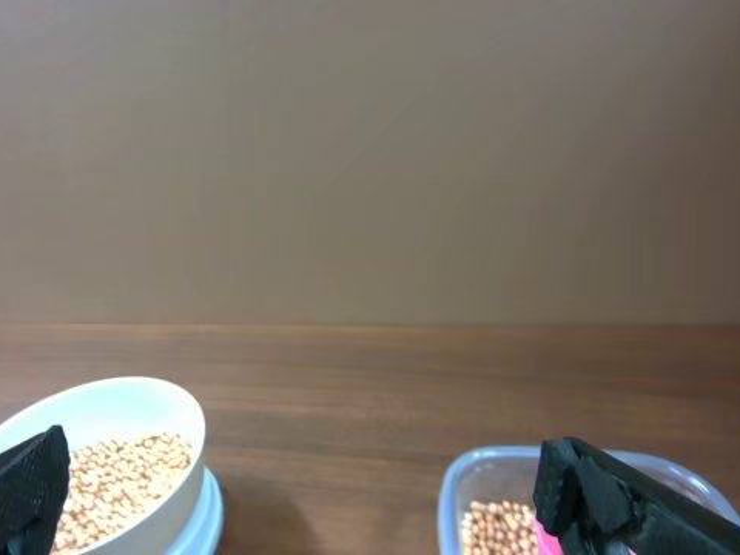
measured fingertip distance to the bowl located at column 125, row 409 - 14.1 inches
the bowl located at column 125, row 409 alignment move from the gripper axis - left: 6.1 inches, then down: 7.8 inches
